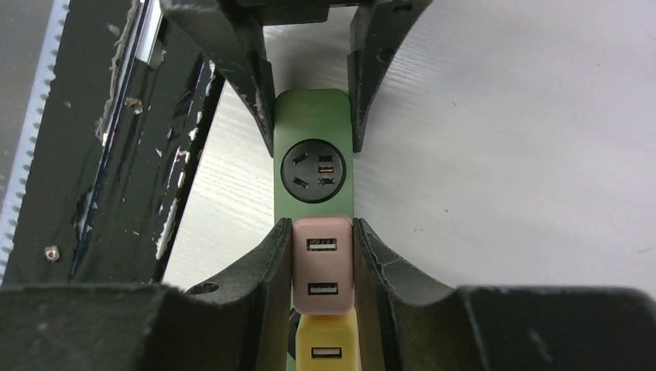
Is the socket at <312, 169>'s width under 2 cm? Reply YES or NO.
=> NO
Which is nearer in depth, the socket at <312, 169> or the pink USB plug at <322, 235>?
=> pink USB plug
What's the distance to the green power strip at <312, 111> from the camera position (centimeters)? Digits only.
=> 19.0
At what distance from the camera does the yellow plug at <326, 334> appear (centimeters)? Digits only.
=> 14.8
